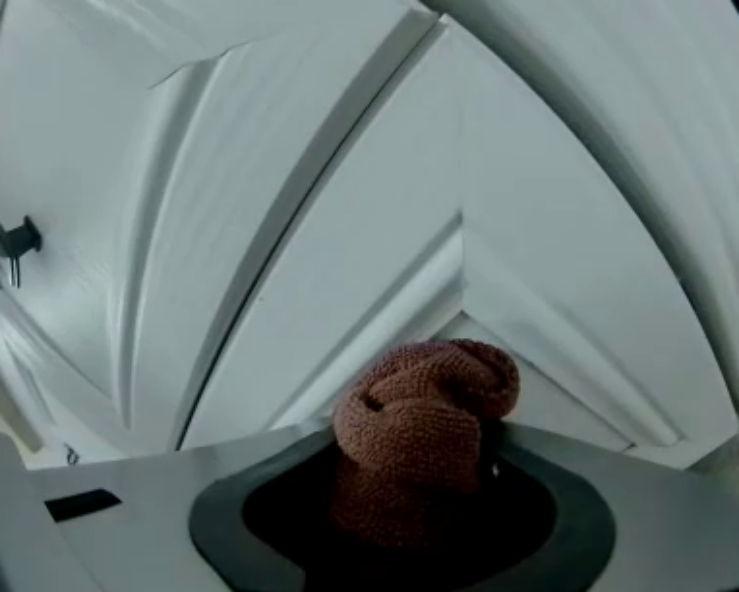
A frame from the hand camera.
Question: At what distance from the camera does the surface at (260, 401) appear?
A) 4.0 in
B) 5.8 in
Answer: A

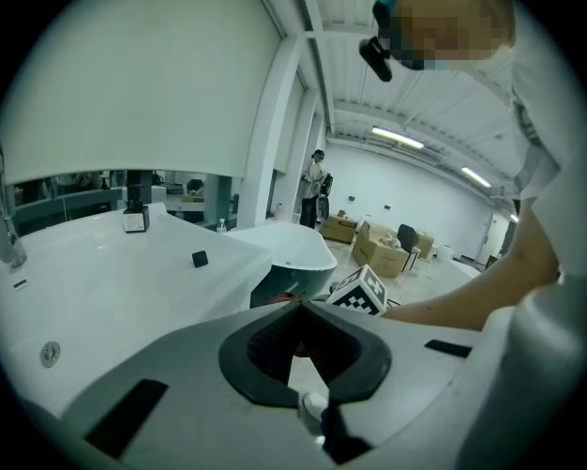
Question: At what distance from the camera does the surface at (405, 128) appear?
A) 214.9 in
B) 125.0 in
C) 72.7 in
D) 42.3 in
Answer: C

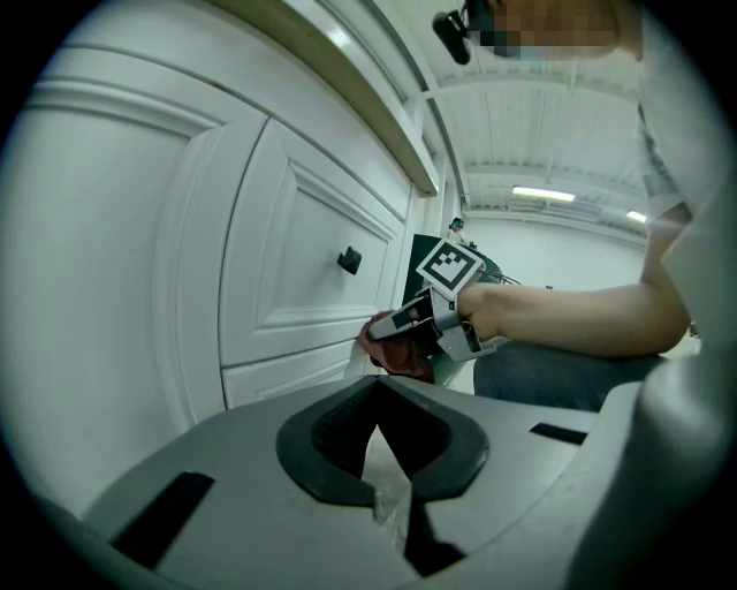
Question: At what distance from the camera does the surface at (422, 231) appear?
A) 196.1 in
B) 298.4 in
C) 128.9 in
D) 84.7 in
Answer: D

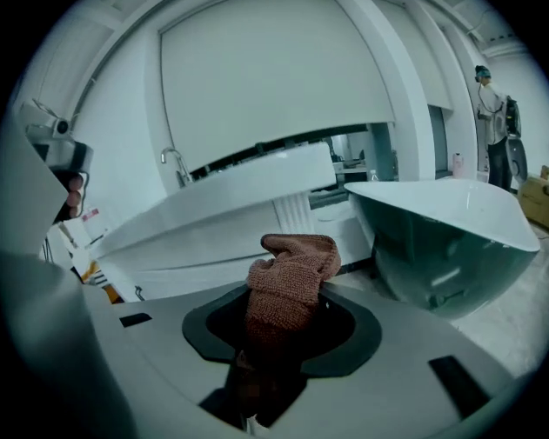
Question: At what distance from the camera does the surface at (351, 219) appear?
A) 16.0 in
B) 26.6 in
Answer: B

